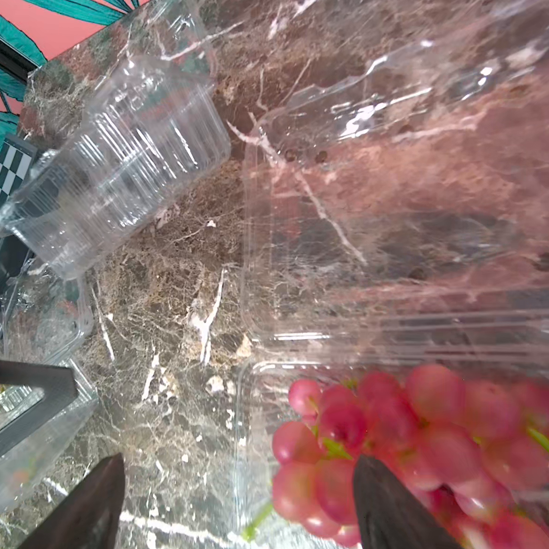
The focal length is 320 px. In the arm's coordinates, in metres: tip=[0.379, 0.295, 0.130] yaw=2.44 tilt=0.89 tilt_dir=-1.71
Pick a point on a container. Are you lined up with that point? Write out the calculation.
Container: pixel (467, 189)
Going straight down, the gripper lands at: (343, 427)
Offset right in the picture ≈ 0.077 m
Offset up in the picture ≈ 0.120 m
Picture right, in the arm's axes = (cos(yaw), sin(yaw)) = (cos(2.44), sin(2.44)) = (-0.764, 0.645)
Picture up, in the arm's axes = (-sin(yaw), cos(yaw)) = (-0.645, -0.764)
Move = offset right × picture right + offset up × picture up = 0.077 × (-0.764, 0.645) + 0.120 × (-0.645, -0.764) = (-0.136, -0.042) m
Goal = tip + move = (0.379, 0.295) + (-0.136, -0.042) = (0.243, 0.253) m
Length of the move = √((-0.136)² + (-0.042)²) = 0.142 m
Lined up (within 0.02 m)? 0.142 ≥ 0.02, so no
